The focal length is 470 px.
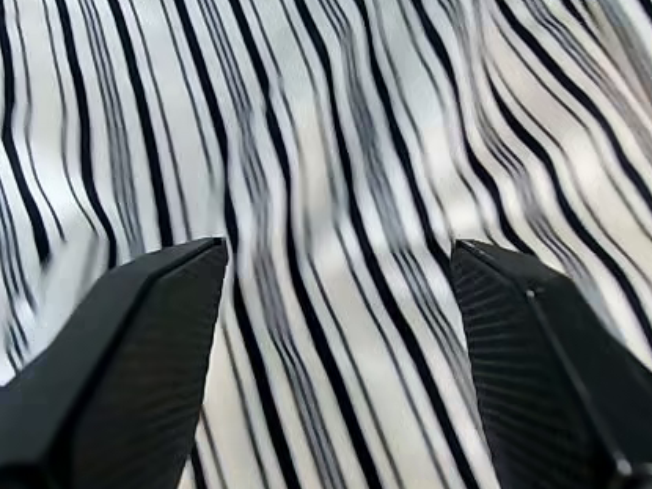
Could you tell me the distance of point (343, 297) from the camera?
15.9 centimetres

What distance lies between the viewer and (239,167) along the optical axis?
0.575 ft

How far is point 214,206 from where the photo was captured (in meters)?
0.17

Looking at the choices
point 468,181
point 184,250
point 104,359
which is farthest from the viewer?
point 468,181

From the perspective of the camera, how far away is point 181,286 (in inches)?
3.12

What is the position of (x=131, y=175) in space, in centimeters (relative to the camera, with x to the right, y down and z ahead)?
(-7.2, -2.6, 17.9)

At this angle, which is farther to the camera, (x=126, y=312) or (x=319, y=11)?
(x=319, y=11)

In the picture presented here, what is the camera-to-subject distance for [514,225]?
0.16 meters

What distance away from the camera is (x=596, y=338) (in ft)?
0.20

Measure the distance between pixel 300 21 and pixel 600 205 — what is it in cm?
13.5

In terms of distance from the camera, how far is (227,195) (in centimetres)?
17.3

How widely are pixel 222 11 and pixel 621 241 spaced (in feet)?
0.58

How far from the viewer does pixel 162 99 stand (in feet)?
0.61

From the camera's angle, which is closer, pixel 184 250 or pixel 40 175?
pixel 184 250

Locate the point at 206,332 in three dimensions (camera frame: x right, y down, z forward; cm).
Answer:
(-2.3, 1.7, 9.4)

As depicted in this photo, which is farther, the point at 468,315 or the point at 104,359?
the point at 468,315

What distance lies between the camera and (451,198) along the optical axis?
0.534ft

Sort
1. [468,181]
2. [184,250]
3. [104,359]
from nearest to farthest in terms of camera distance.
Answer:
[104,359], [184,250], [468,181]

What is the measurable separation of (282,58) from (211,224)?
0.07 m

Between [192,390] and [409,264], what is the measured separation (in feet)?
0.30

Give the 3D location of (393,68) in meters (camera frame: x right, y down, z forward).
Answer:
(0.026, -0.068, 0.181)

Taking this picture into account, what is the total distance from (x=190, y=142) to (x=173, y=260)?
0.360 ft
